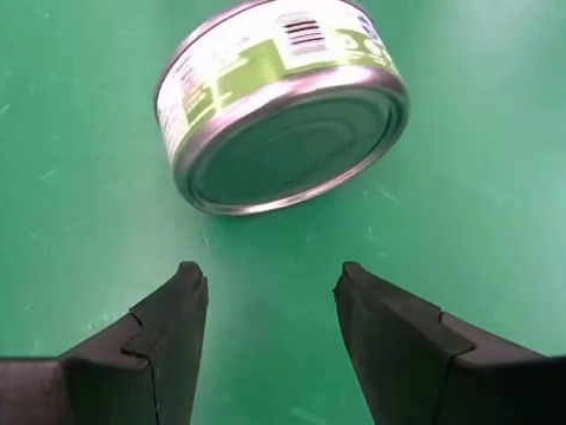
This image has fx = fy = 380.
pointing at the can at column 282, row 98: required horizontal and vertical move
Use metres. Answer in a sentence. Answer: Correction is 0.002 m to the right and 0.050 m up.
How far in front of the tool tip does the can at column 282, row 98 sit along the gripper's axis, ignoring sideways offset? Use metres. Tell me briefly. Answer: 0.009 m forward.
